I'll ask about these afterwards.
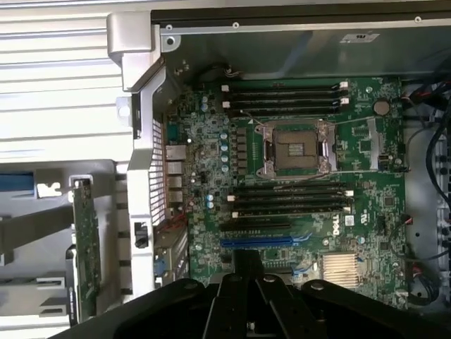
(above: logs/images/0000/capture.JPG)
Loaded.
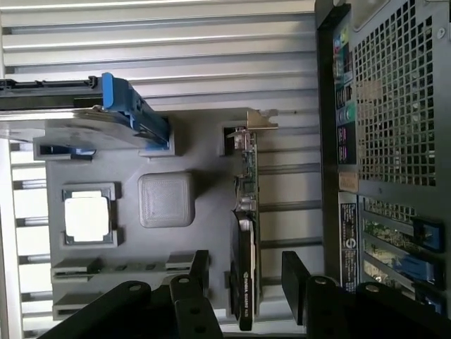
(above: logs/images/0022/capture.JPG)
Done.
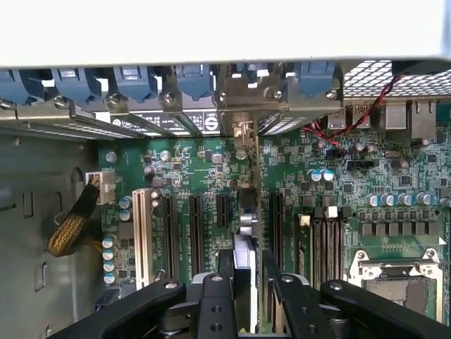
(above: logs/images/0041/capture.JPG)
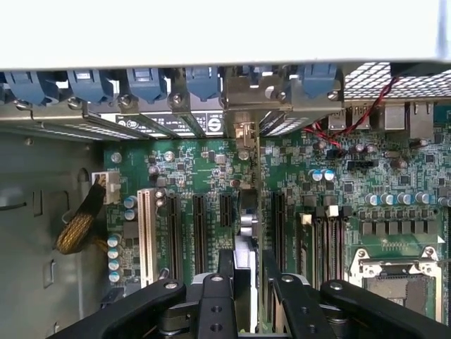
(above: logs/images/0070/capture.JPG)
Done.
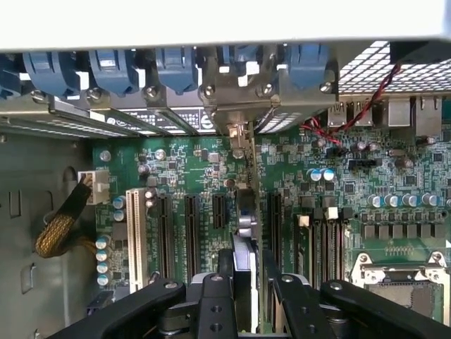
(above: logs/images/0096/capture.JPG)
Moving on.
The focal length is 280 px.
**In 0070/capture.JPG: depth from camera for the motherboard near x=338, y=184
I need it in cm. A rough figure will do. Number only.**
22

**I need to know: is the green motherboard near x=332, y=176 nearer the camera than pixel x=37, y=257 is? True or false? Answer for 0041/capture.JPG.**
False.

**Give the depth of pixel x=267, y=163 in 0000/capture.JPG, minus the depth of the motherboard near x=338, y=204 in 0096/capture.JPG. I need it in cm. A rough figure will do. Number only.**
14

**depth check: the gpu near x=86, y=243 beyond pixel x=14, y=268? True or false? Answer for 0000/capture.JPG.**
False.

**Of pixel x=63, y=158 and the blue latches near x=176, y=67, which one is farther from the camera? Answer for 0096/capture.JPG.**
pixel x=63, y=158

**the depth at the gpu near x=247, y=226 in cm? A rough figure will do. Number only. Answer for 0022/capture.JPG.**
21

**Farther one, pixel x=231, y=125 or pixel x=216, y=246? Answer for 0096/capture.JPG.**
pixel x=216, y=246

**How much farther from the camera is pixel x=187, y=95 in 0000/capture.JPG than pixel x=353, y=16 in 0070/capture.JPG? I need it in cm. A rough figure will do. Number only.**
29

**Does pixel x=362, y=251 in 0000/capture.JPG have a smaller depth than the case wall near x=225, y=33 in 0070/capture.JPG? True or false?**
False.

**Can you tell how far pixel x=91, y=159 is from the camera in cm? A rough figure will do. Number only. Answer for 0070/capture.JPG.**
21

